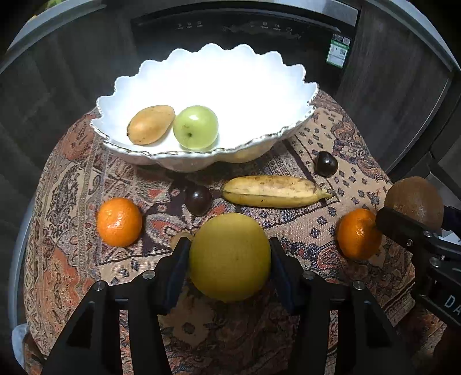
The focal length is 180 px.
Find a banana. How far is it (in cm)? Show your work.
Position in the image: (274, 191)
Edges: (276, 208), (277, 175)
Apparent size = sqrt((277 - 276)^2 + (208 - 175)^2) = 33 px
True size ≈ 2.9 cm
Depth = focal length * true size / apparent size = 180 * 2.9 / 33 = 15.8 cm
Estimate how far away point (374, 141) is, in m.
0.395
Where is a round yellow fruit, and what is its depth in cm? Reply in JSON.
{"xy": [230, 257], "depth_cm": 9.0}
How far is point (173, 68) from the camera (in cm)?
24.2
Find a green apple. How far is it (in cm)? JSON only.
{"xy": [196, 127], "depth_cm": 16.2}
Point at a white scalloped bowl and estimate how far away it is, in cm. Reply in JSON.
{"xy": [218, 77], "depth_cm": 25.5}
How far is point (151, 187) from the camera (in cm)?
17.8
